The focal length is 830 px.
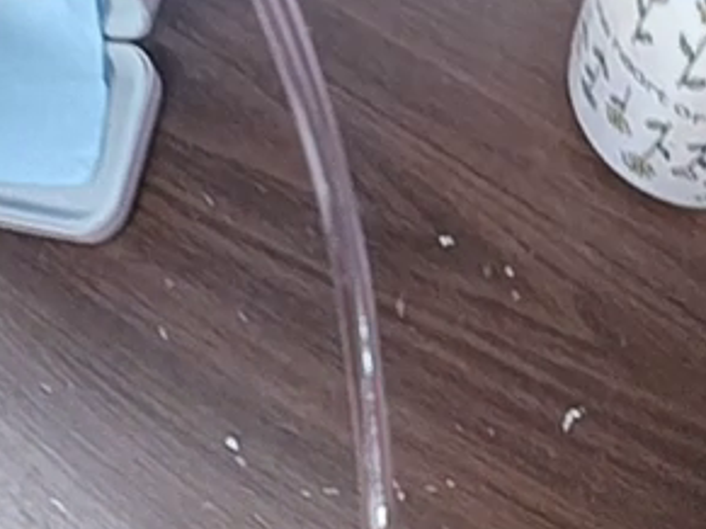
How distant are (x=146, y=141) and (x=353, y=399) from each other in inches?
4.27

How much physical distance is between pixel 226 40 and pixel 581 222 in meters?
0.137

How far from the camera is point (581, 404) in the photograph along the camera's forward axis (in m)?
0.238

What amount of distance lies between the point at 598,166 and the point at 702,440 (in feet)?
0.307

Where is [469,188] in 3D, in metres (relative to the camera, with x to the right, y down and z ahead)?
(0.037, -0.024, 0.259)

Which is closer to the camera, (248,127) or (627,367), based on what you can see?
(627,367)

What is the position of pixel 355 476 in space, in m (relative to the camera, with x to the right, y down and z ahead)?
(0.001, 0.063, 0.240)

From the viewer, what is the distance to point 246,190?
266 mm

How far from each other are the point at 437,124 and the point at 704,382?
119 mm

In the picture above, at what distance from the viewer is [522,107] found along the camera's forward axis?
10.41 inches

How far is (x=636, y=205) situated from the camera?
0.827ft

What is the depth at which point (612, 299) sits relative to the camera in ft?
0.805

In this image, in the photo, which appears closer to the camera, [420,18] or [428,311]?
[428,311]

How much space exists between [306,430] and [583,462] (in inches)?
3.25

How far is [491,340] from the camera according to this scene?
24.6 cm

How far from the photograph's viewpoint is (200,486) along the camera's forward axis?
0.797 ft

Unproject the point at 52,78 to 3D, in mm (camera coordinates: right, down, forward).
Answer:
(-106, -63, 271)

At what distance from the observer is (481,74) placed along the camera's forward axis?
269 millimetres

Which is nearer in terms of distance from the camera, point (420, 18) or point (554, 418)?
point (554, 418)

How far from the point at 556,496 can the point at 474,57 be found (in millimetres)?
145

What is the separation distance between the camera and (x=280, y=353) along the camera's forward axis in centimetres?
25.1
